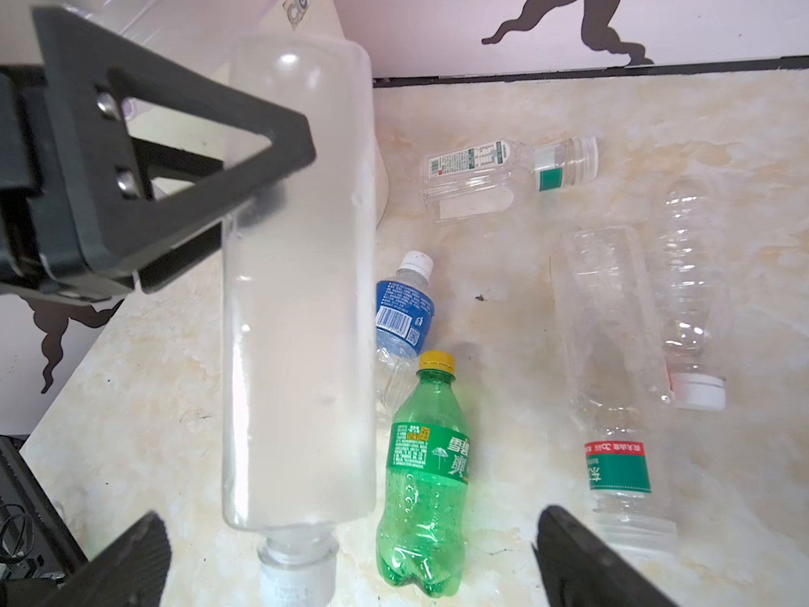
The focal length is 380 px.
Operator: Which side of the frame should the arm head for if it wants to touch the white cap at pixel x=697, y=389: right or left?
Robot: Right
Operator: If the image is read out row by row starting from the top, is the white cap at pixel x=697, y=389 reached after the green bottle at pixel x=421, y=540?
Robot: No
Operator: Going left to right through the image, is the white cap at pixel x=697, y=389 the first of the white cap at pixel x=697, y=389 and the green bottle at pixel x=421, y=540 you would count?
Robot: No
